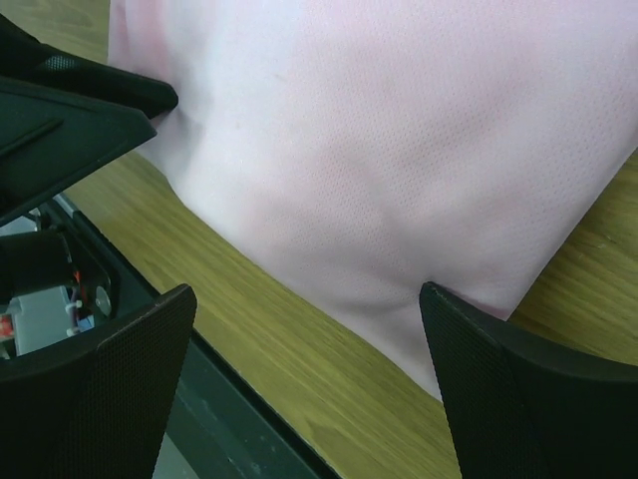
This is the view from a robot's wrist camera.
1. What's the z-distance of pixel (158, 326) from the camera in mm?
About 116 mm
2. Judging by depth only, is pixel (52, 96) nearer to the viewer than pixel (496, 31)?
No
3. How far from the camera would you say pixel (388, 262) is in mm?
About 152 mm
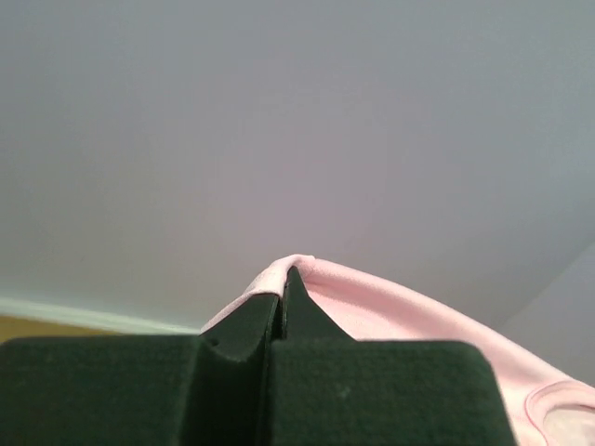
4. What's the z-distance of pixel (437, 59) from the camera in mm?
About 489 mm
5. Judging by depth only, is pixel (167, 60) nearer to the viewer than pixel (228, 181)?
Yes
6. How far from the camera would you say pixel (62, 195) is in mm?
About 551 mm
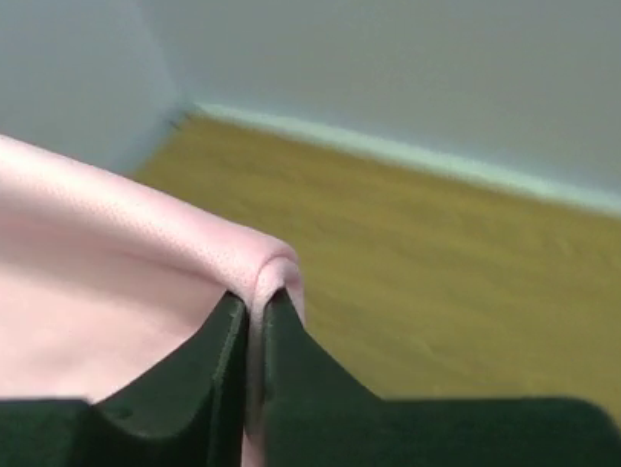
7. What's the z-distance of pixel (191, 169) from the camera in mm?
About 993 mm
8. Judging by depth only, is pixel (474, 349) nearer to the viewer than pixel (266, 155)?
Yes
9. How far from the camera would you say pixel (404, 48) is in mm?
About 715 mm
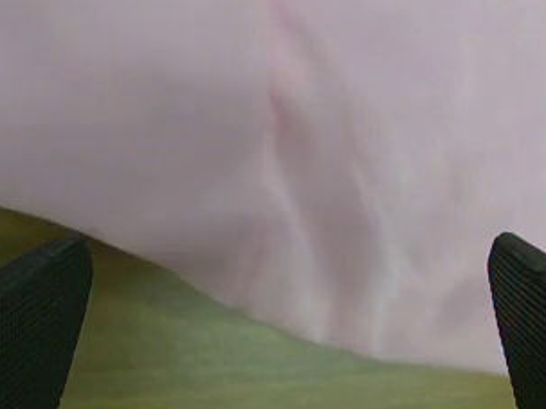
10. What's the z-distance of pixel (393, 137) from the camera in mm?
About 222 mm
11. Judging by depth only, is pixel (40, 177) nearer to the viewer than pixel (346, 215)?
Yes
12. How far from the camera would you say pixel (343, 173) is in mm?
About 217 mm
